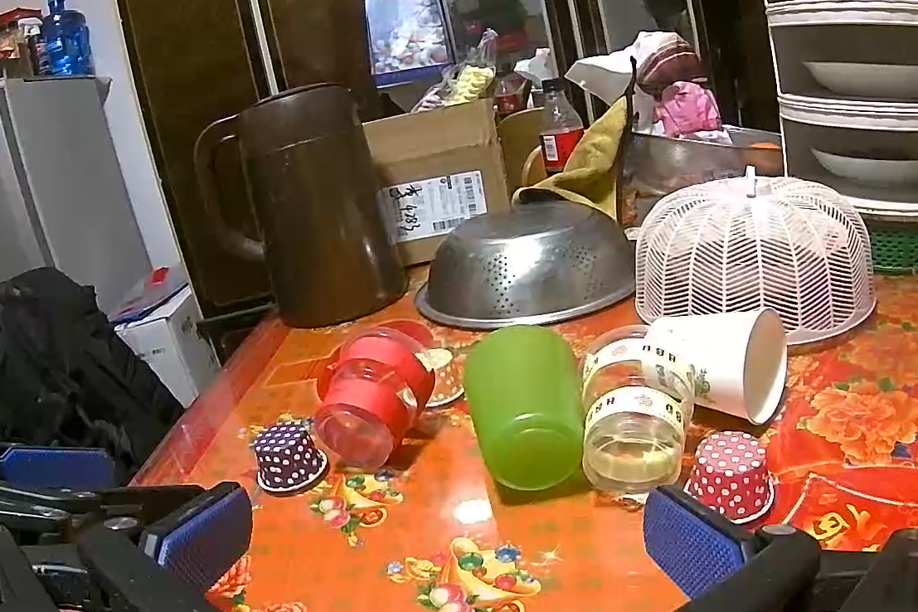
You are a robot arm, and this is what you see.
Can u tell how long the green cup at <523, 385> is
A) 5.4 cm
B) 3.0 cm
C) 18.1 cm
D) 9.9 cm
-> D
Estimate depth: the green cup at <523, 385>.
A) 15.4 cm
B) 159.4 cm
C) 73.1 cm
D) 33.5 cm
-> D
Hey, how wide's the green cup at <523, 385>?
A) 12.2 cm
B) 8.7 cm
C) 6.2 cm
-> C
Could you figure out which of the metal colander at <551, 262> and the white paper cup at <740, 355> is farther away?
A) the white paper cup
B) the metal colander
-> B
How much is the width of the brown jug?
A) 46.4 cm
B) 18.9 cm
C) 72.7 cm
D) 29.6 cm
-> B
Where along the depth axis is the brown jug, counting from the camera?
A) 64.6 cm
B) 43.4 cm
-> A
